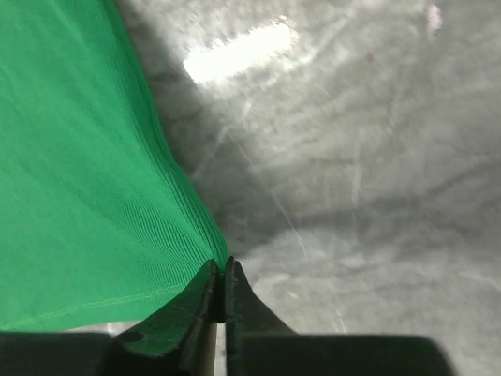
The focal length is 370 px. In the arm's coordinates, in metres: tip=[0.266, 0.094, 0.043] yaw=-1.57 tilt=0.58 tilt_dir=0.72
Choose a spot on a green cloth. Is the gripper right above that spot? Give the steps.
Green cloth: pixel (32, 169)
Going straight down, the gripper lands at: (254, 232)
Error right in the picture ≈ -0.132 m
Error up in the picture ≈ 0.020 m
Picture right, in the arm's axes = (cos(yaw), sin(yaw)) = (cos(-1.57), sin(-1.57)) = (0.001, -1.000)
Picture up, in the arm's axes = (-sin(yaw), cos(yaw)) = (1.000, 0.001)
Move = error right × picture right + error up × picture up = -0.132 × (0.001, -1.000) + 0.020 × (1.000, 0.001) = (0.020, 0.132) m
Target = tip + move = (0.266, 0.094) + (0.020, 0.132) = (0.286, 0.226) m
Distance to move = √(0.020² + 0.132²) = 0.134 m
Lined up (within 0.02 m)? 0.134 ≥ 0.02, so no
